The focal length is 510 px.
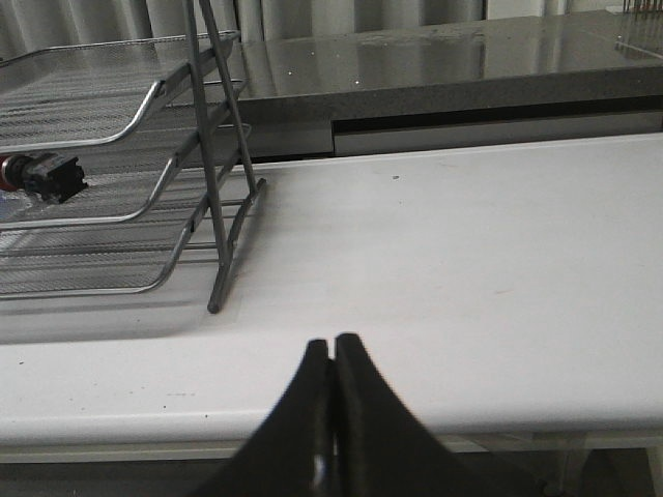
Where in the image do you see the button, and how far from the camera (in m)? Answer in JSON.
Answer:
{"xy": [41, 174], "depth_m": 0.417}

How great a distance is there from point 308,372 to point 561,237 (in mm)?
464

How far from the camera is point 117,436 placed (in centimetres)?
34.7

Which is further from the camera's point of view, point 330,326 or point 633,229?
point 633,229

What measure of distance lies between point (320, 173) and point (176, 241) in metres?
0.312

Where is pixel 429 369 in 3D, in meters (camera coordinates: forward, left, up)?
(0.361, -0.071, -0.094)

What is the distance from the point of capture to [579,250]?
1.554 ft

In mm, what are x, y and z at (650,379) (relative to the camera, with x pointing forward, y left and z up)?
(336, -210, -93)

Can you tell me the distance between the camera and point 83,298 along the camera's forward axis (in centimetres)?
47.9

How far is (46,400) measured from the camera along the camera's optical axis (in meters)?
0.371

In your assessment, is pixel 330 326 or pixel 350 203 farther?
pixel 350 203

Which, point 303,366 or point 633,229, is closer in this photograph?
point 303,366

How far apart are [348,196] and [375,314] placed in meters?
0.237

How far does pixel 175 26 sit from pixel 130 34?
114mm

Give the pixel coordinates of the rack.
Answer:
(124,186)

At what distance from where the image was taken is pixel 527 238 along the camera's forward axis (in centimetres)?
50.1

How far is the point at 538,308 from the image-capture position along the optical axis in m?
0.408

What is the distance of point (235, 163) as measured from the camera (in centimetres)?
58.1

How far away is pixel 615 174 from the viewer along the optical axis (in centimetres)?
60.7
